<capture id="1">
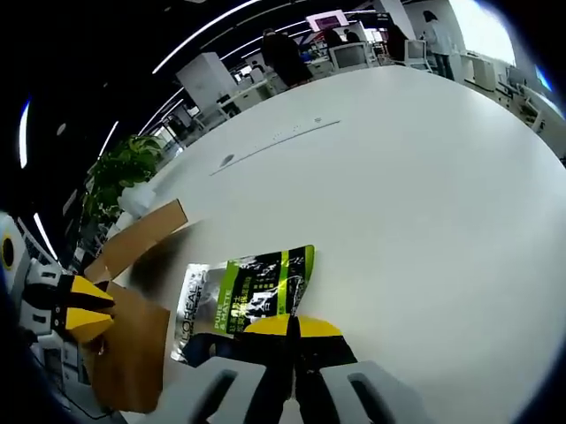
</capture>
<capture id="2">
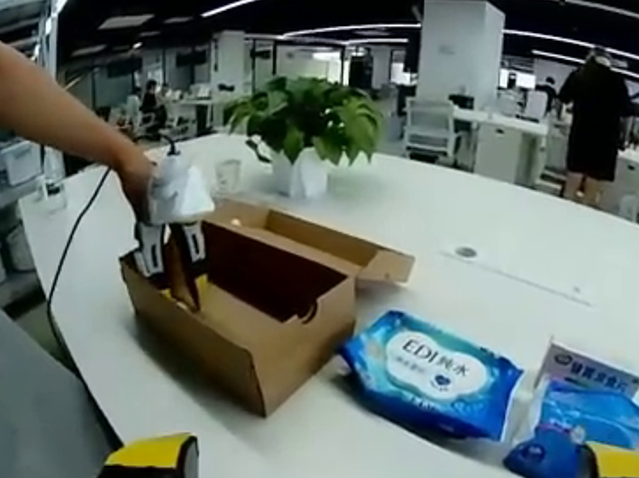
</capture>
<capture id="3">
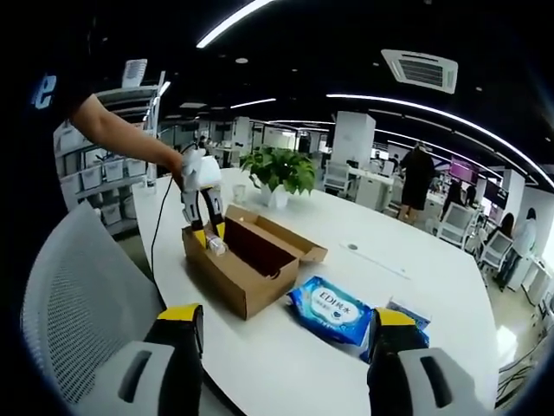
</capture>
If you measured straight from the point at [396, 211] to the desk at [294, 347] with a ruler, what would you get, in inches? Approximately 126.6 inches
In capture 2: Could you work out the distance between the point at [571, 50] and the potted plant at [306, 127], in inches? Approximately 253.1 inches
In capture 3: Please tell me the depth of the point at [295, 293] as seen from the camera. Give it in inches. Approximately 14.1 inches
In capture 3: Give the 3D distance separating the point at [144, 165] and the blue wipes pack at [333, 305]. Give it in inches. Approximately 95.0 inches
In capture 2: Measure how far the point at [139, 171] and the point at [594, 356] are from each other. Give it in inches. Approximately 21.2 inches
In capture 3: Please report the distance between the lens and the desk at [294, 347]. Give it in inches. Approximately 11.2 inches
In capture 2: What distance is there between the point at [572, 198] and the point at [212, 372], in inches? Approximately 115.3 inches
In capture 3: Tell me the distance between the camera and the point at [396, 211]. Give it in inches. Approximately 110.1 inches
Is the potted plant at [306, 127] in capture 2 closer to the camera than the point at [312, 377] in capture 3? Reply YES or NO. NO
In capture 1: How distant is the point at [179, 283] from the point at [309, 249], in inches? Approximately 7.2 inches
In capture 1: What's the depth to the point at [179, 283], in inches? Approximately 8.2 inches
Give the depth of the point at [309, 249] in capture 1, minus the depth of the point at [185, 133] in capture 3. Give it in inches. -197.9 inches
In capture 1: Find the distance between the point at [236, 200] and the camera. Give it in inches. Approximately 10.2 inches
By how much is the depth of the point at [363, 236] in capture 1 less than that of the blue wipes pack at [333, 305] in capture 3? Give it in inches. 8.1 inches
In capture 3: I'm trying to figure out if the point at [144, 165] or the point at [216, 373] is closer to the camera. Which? The point at [216, 373]
